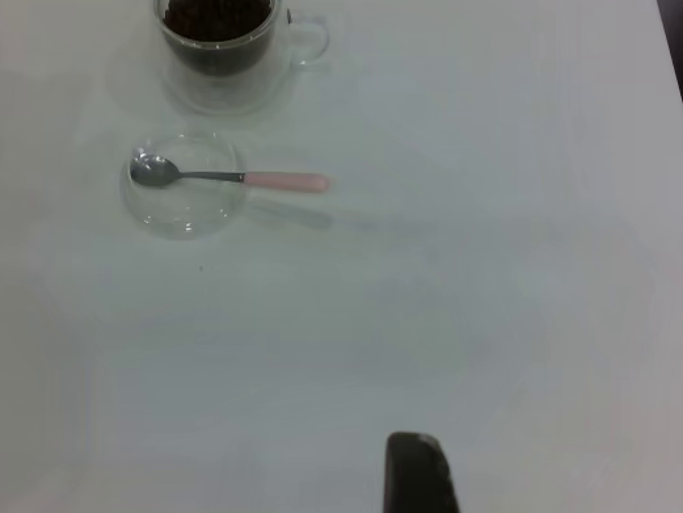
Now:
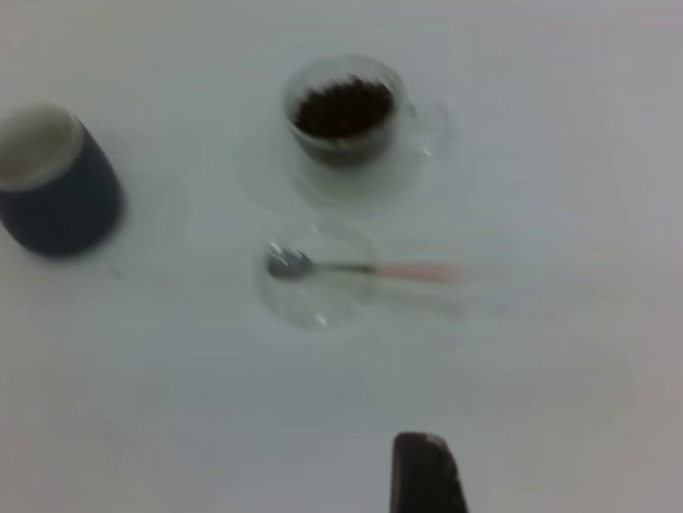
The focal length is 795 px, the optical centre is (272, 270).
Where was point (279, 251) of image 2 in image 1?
[144, 156]
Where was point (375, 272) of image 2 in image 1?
[244, 182]
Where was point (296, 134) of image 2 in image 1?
[168, 35]
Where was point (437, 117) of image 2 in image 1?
[312, 28]
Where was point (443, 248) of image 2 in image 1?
[313, 161]
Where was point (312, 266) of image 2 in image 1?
[178, 175]
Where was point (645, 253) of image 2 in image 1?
[504, 171]
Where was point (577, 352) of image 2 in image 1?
[435, 264]
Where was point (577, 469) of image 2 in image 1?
[429, 375]
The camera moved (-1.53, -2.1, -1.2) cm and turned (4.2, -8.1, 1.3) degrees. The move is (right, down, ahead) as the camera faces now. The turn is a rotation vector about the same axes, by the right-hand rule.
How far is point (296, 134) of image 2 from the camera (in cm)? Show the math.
Match in image 1: (168, 35)
Lens distortion: small
Corrected for the turn = (168, 35) rotated by (-4.2, 8.1, -1.3) degrees = (277, 100)
Shift in y = 100 - 134 = -34 px
Pixels from centre = 100 - 270 = -170 px
Depth = (focal length * move down - pixels from centre * move ahead) / shift = (795 * (-2.1) - (-170) * (-1.2)) / (-34) = (-1669.5 - 204) / (-34) = -1873.5 / (-34) = 55.1 cm
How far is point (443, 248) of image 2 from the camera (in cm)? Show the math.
Match in image 1: (313, 161)
Lens distortion: small
Corrected for the turn = (313, 161) rotated by (-4.2, 8.1, -1.3) degrees = (425, 216)
Shift in y = 216 - 248 = -32 px
Pixels from centre = 216 - 270 = -54 px
Depth = (focal length * move down - pixels from centre * move ahead) / shift = (795 * (-2.1) - (-54) * (-1.2)) / (-32) = (-1669.5 - 64.8) / (-32) = -1734.3 / (-32) = 54.2 cm
